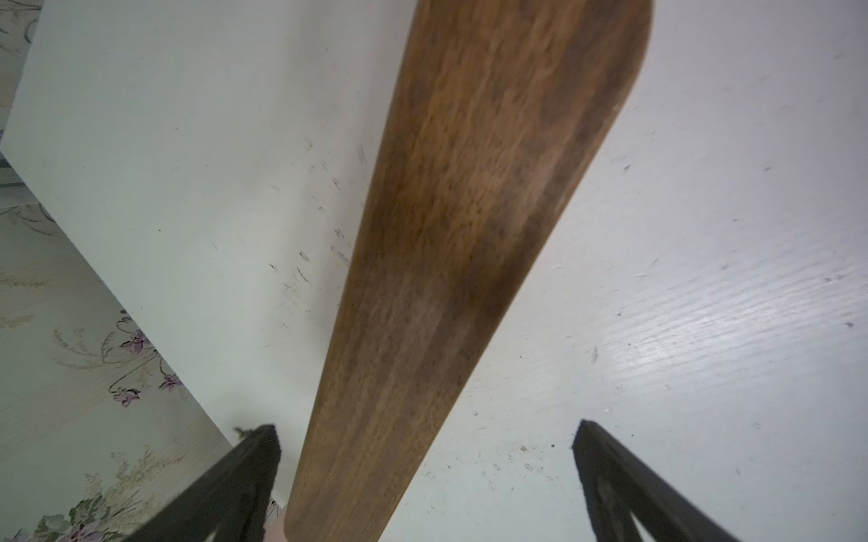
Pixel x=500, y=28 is 0.084 metres above the table.
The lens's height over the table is 0.155 metres.
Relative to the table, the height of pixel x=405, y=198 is 0.084 metres.
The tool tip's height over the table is 0.089 metres.
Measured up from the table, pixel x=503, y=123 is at 0.082 metres.
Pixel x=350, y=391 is 0.084 metres above the table.
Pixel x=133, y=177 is 0.000 metres above the table.
